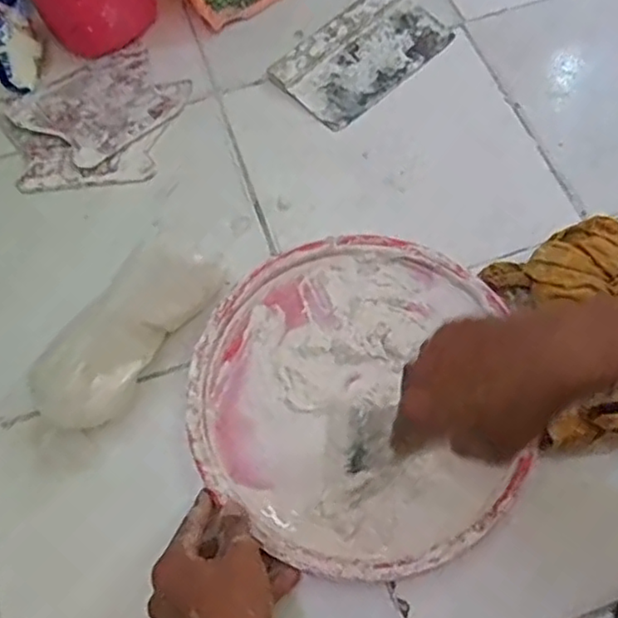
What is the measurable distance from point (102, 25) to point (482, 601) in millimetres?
670

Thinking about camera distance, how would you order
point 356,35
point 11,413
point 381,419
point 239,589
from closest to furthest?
point 239,589 < point 381,419 < point 11,413 < point 356,35

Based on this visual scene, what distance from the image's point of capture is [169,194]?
67.0 centimetres

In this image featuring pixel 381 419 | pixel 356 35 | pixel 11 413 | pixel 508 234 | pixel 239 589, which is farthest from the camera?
pixel 356 35

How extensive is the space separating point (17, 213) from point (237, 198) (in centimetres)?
22.7

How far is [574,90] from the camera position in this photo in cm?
68.2

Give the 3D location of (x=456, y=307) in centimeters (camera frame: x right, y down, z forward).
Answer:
(13.3, -0.1, 58.8)

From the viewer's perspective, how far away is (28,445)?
57.0cm

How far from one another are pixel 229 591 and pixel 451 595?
18.4 centimetres

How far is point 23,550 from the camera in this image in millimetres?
533

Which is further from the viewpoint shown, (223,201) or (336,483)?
(223,201)

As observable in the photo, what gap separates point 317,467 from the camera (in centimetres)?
53.8

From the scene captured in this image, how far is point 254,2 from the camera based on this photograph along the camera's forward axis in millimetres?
764

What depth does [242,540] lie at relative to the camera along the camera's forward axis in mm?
454

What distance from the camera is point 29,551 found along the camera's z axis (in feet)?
1.747

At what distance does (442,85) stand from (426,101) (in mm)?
32

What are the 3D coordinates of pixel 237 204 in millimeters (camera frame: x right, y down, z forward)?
(-72, -105, 654)

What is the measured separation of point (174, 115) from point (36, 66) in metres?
0.168

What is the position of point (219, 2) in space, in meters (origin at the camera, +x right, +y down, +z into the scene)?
(-0.105, -0.360, 0.758)

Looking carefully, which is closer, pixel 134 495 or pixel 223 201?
pixel 134 495

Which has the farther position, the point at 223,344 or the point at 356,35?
the point at 356,35

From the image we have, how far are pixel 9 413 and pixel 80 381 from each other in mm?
105

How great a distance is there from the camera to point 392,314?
58.7 cm
